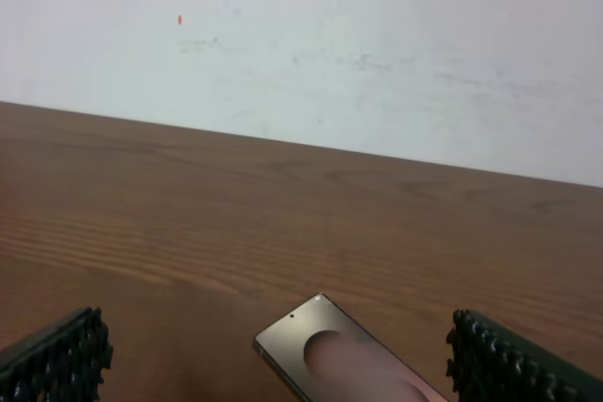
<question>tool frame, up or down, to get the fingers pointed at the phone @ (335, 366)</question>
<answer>Down</answer>
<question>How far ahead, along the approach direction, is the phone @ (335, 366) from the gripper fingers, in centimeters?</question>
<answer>11.0 cm</answer>
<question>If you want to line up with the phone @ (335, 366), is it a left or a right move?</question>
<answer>Right</answer>
